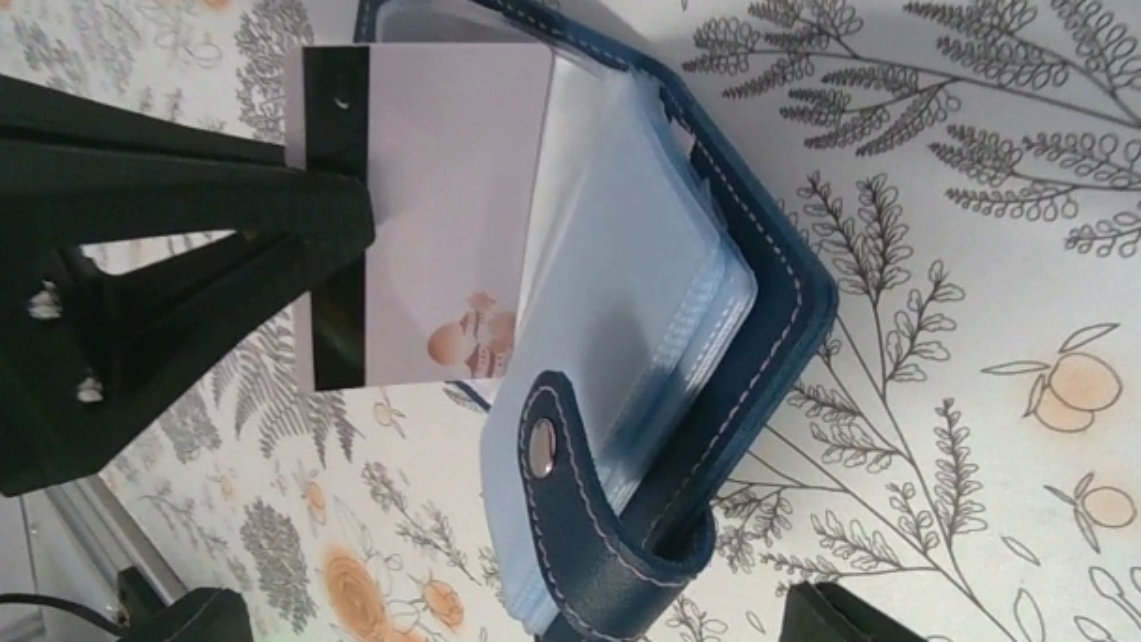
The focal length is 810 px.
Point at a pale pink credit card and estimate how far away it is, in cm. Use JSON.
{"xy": [456, 96], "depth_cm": 16.2}
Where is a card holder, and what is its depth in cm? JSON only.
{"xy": [623, 560], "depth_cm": 11.2}
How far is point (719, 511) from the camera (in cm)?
17.8
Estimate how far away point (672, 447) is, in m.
0.126
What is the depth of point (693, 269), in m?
0.119
